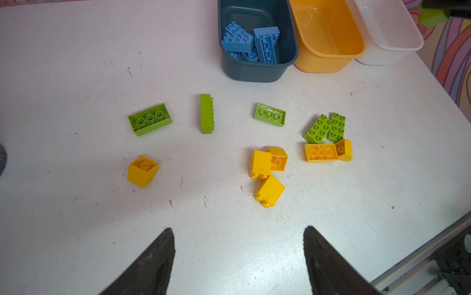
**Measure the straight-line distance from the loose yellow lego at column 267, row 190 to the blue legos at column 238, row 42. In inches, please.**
11.4 inches

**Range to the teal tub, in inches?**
13.3 inches

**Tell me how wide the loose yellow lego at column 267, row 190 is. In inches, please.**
1.4 inches

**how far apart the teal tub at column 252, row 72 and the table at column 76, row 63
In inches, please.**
13.8 inches

